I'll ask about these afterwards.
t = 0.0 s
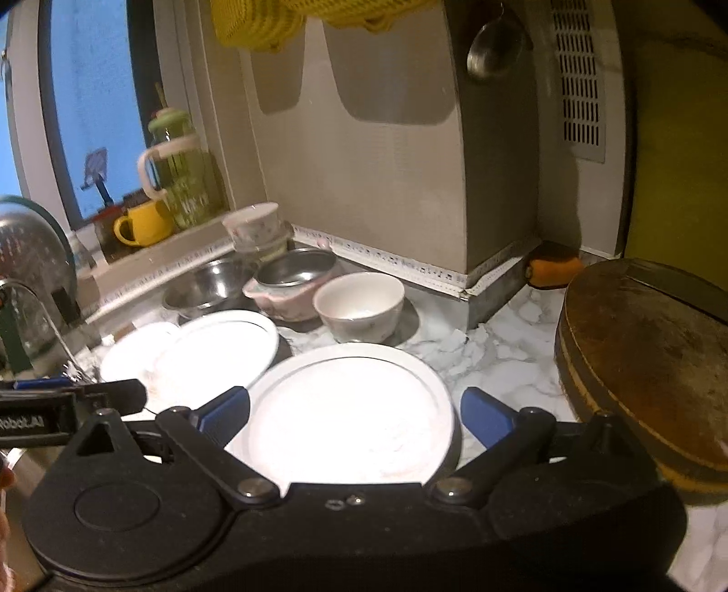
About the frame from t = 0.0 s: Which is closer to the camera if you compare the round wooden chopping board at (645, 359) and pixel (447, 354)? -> That's the round wooden chopping board at (645, 359).
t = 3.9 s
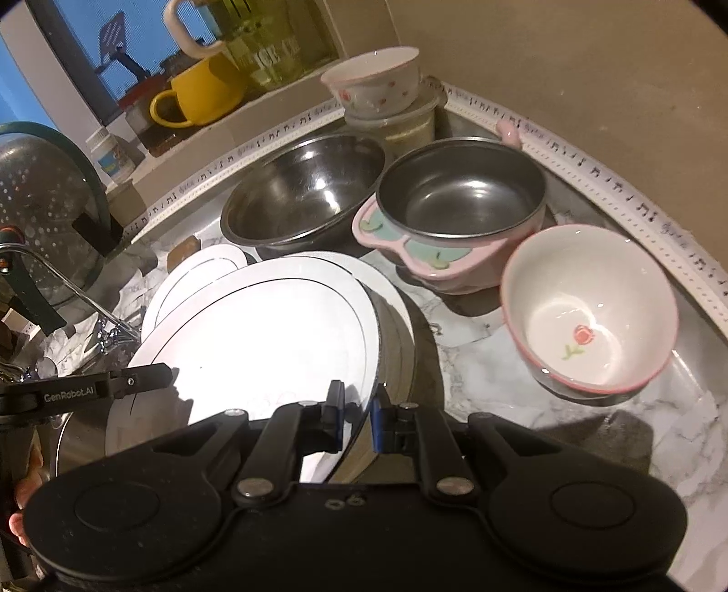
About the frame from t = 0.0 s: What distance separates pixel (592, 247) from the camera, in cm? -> 43.3 cm, roughly.
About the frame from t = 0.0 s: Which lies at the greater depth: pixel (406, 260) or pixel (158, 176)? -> Pixel (158, 176) lies farther out.
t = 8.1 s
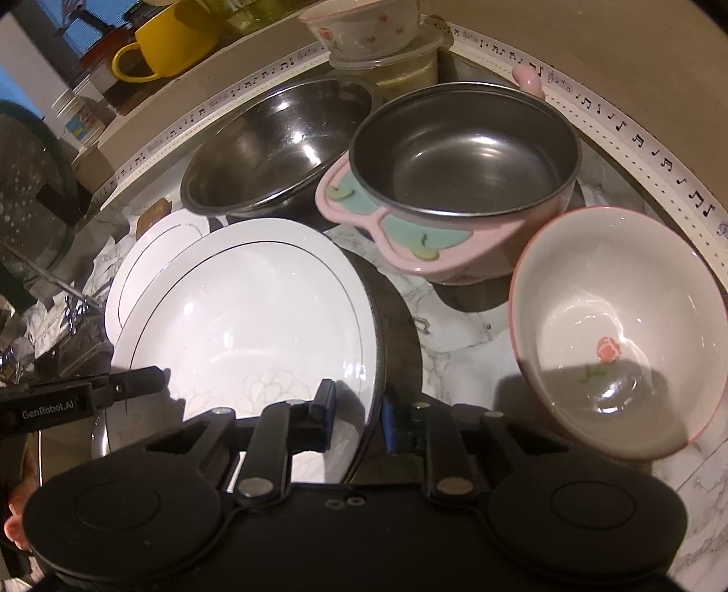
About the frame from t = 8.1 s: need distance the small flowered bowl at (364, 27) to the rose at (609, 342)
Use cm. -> Looks like 27.7 cm.
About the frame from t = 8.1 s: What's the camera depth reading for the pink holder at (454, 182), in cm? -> The camera is 19.1 cm from the pink holder at (454, 182).
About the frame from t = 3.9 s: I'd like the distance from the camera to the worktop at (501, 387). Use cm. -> Maybe 20.0 cm.
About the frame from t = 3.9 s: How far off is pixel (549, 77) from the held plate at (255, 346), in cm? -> About 28.7 cm apart.
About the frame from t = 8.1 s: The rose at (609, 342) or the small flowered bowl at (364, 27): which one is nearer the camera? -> The rose, I think.
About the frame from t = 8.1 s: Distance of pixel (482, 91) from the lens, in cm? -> Close to 17.1 cm.
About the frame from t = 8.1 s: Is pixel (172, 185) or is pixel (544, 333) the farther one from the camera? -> Pixel (172, 185), I'd say.
